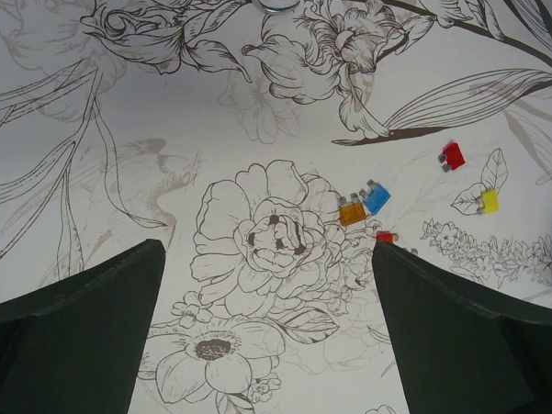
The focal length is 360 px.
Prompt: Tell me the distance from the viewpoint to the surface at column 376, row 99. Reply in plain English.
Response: The surface at column 376, row 99 is at a depth of 250 mm.

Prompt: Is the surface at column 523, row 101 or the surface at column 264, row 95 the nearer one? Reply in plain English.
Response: For the surface at column 523, row 101 versus the surface at column 264, row 95, closer to the camera is the surface at column 264, row 95.

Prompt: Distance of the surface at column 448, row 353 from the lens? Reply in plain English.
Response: The camera sees the surface at column 448, row 353 at a depth of 88 mm.

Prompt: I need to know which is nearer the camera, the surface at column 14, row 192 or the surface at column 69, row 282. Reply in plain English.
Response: Comparing how far the surface at column 14, row 192 and the surface at column 69, row 282 are from the camera, the nearer is the surface at column 69, row 282.

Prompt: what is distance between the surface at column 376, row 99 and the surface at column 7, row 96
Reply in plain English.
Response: From the surface at column 376, row 99 to the surface at column 7, row 96 it is 218 mm.

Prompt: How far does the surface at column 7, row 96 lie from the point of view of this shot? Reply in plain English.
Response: By my estimate, the surface at column 7, row 96 is 176 mm from the camera.

